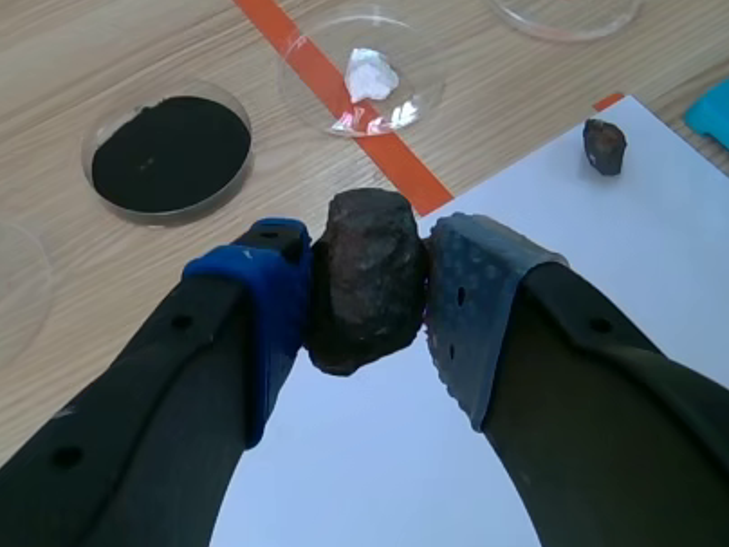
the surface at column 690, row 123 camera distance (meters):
0.376
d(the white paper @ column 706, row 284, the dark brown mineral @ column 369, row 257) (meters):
0.252
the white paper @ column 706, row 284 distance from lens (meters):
0.333
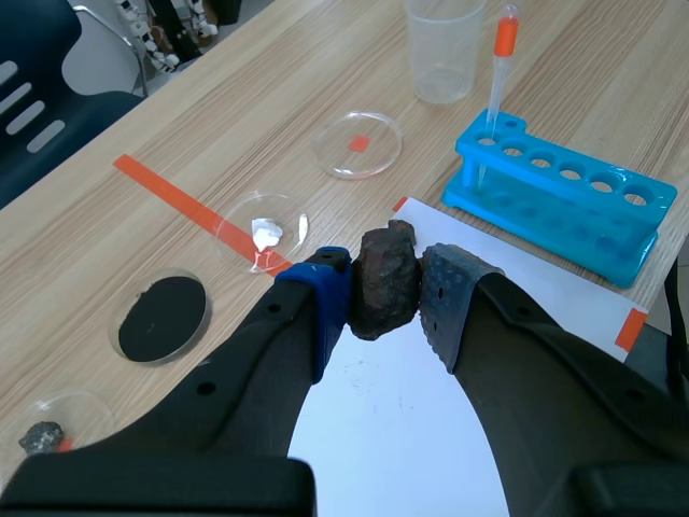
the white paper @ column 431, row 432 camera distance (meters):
0.289
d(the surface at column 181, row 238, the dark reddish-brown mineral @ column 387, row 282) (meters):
0.336
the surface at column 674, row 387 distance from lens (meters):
0.278
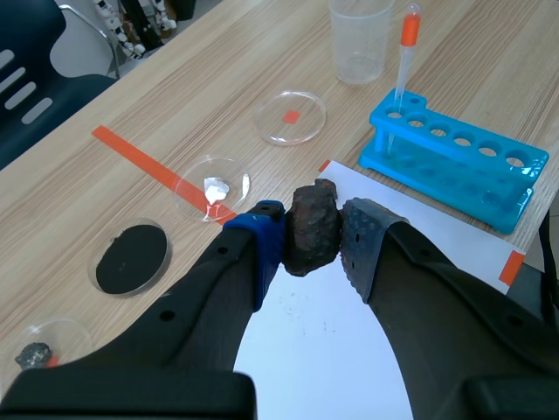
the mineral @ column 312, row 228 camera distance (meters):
0.142
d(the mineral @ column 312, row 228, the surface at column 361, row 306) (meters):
0.191
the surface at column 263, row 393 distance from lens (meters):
0.282
